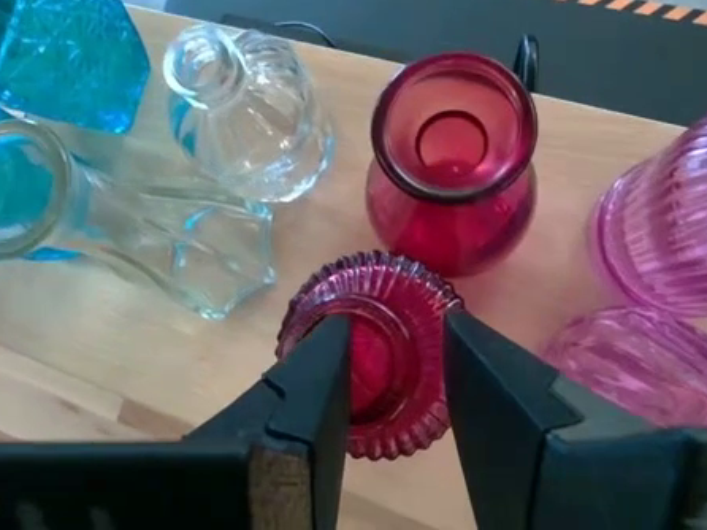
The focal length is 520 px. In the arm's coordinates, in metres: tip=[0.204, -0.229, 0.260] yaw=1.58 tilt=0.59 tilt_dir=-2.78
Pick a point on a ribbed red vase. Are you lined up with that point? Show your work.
Ribbed red vase: at (370, 353)
Spot straight below the gripper: (397, 331)
Error right in the picture ~ -0.005 m
Error up in the picture ~ -0.005 m
Picture right, in the arm's axes = (cos(yaw), sin(yaw)) = (cos(1.58), sin(1.58)) = (-0.009, 1.000)
Picture up, in the arm's axes = (-sin(yaw), cos(yaw)) = (-1.000, -0.009)
Move = error right * picture right + error up * picture up = -0.005 * (-0.009, 1.000) + (-0.005) * (-1.000, -0.009) = (0.005, -0.005) m
Target = tip + move = (0.204, -0.229) + (0.005, -0.005) = (0.209, -0.234) m
Length of the move = sqrt(0.005**2 + (-0.005)**2) = 0.007 m
Lined up (within 0.02 m)? 0.007 < 0.02, so yes
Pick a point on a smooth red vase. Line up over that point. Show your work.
Smooth red vase: at (449, 165)
Spot straight below the gripper: (397, 331)
Error right in the picture ~ 0.011 m
Error up in the picture ~ 0.047 m
Picture right, in the arm's axes = (cos(yaw), sin(yaw)) = (cos(1.58), sin(1.58)) = (-0.009, 1.000)
Picture up, in the arm's axes = (-sin(yaw), cos(yaw)) = (-1.000, -0.009)
Move = error right * picture right + error up * picture up = 0.011 * (-0.009, 1.000) + 0.047 * (-1.000, -0.009) = (-0.047, 0.011) m
Target = tip + move = (0.204, -0.229) + (-0.047, 0.011) = (0.157, -0.218) m
Length of the move = sqrt((-0.047)**2 + 0.011**2) = 0.048 m
Lined up before the move (within 0.02 m)? 0.048 >= 0.02, so no
